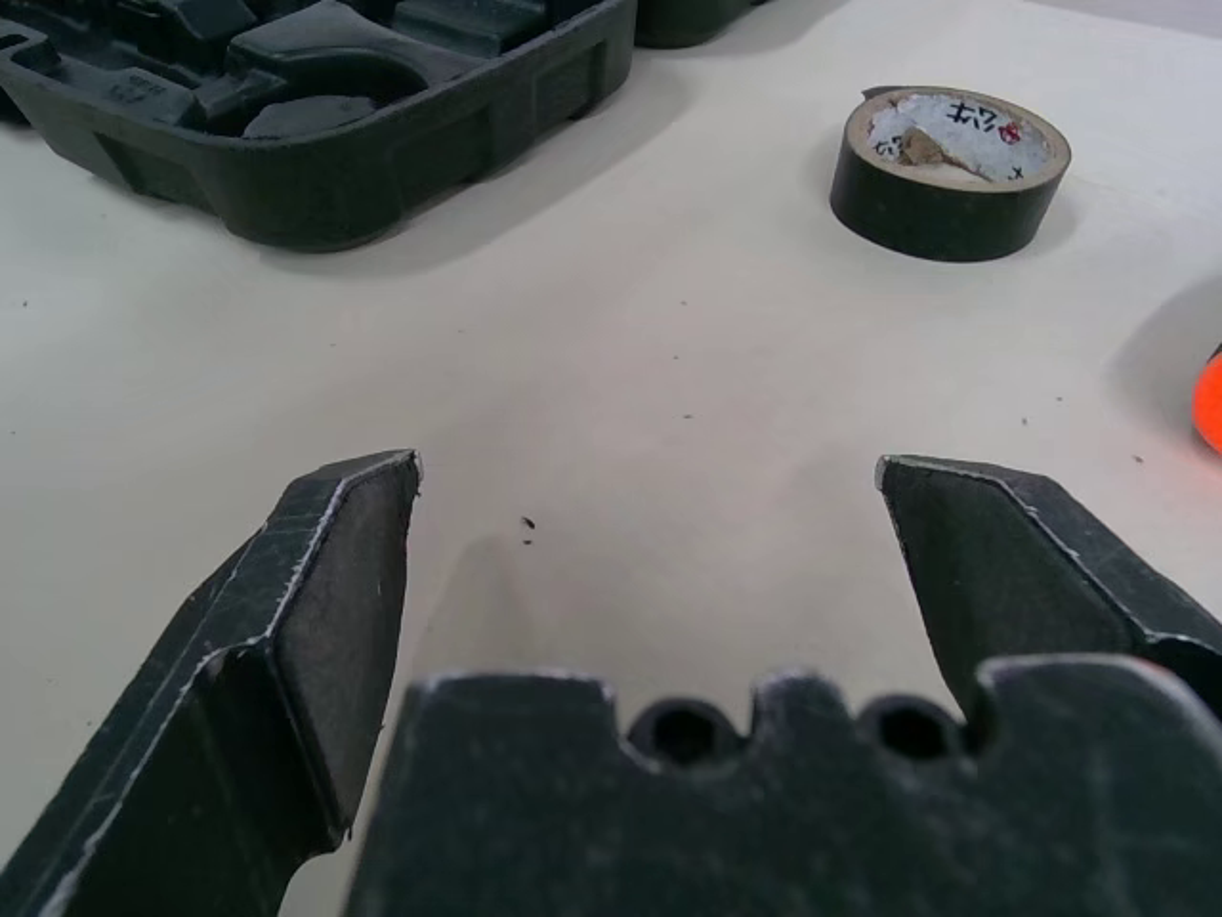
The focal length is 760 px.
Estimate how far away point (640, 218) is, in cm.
18.7
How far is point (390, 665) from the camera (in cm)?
8.5
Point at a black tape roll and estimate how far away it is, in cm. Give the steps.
Position in the image: (944, 199)
Endpoints: (842, 148), (1048, 200)
Size in pixels = √((1048 - 842)² + (200 - 148)²) = 212 px
Physical size ≈ 4.8 cm
Distance = focal length · physical size / size in pixels = 760 · 4.8 / 212 = 17.2 cm
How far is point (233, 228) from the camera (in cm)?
17.5
